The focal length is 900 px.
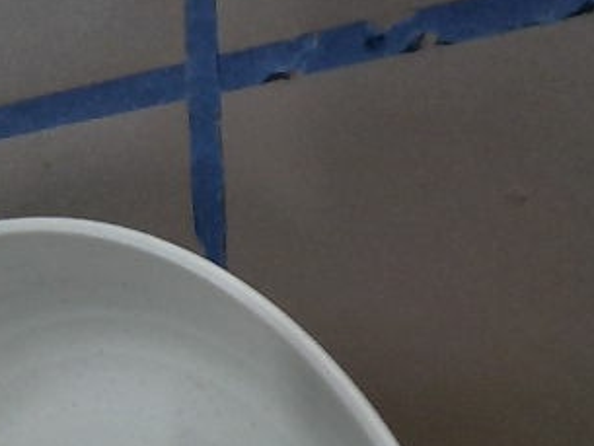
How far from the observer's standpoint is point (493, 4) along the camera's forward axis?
0.649 feet

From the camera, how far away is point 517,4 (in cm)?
19.5

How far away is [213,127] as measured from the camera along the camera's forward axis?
0.232 meters

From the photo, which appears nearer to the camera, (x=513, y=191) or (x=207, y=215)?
(x=513, y=191)

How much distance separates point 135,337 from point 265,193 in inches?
1.87

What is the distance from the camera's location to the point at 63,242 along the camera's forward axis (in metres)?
0.193

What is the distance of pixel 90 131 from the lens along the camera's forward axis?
25.2 centimetres

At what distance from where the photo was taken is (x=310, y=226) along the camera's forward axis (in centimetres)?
21.5

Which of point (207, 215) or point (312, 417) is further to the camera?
point (207, 215)

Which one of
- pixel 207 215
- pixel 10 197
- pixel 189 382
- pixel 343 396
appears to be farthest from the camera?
pixel 10 197

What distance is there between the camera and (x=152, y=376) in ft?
0.657

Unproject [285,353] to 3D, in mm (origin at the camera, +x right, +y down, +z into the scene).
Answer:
(-2, 26, 180)

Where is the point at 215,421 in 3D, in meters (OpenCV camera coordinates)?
(-0.017, 0.042, 0.192)

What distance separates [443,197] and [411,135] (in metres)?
0.016

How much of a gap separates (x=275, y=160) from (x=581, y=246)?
3.07 inches

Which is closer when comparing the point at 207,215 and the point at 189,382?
the point at 189,382

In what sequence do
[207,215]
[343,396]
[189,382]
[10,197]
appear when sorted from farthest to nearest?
1. [10,197]
2. [207,215]
3. [189,382]
4. [343,396]

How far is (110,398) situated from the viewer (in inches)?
8.16

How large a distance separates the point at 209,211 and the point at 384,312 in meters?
0.055

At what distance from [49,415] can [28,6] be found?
0.119 meters

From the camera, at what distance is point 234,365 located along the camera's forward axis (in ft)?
0.616

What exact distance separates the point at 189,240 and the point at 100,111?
0.152 ft

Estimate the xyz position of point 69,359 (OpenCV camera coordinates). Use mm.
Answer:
(-51, 31, 210)
